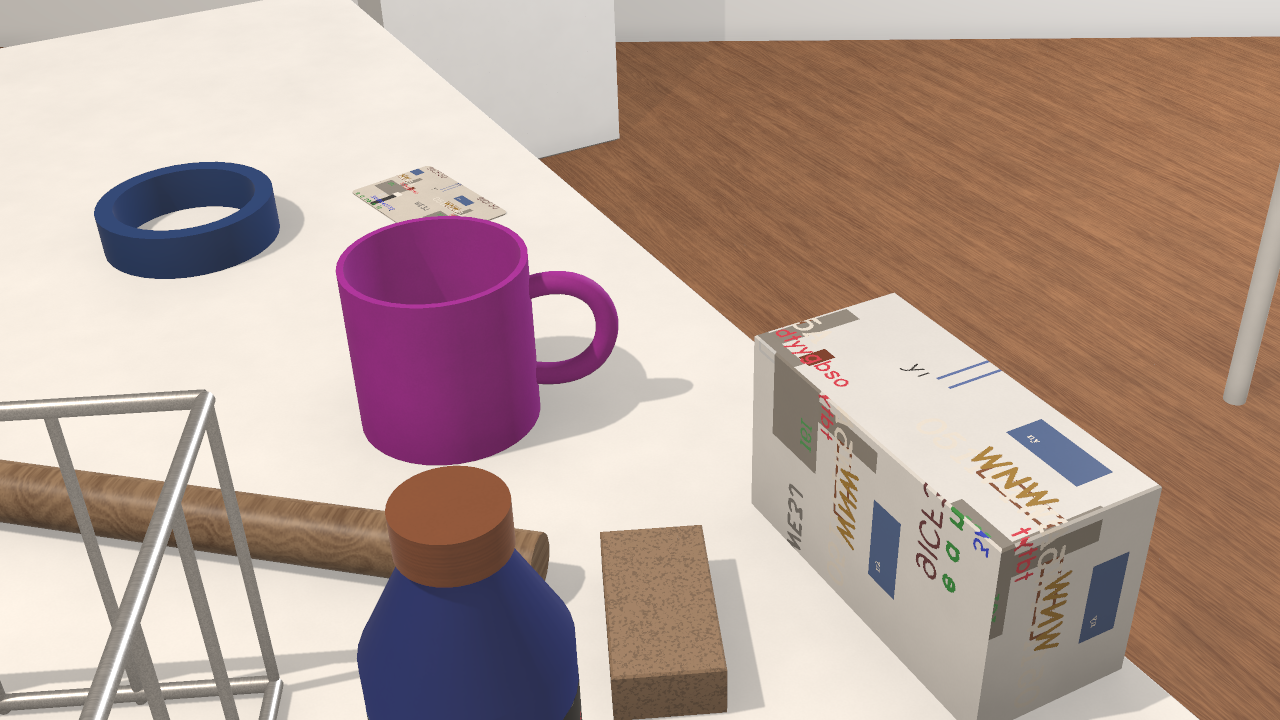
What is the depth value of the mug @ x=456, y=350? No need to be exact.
Looks like 56 cm.
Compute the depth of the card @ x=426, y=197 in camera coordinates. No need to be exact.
Roughly 80 cm from the viewpoint.
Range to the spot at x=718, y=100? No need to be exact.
Maybe 267 cm.
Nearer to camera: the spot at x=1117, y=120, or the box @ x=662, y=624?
The box @ x=662, y=624, I think.
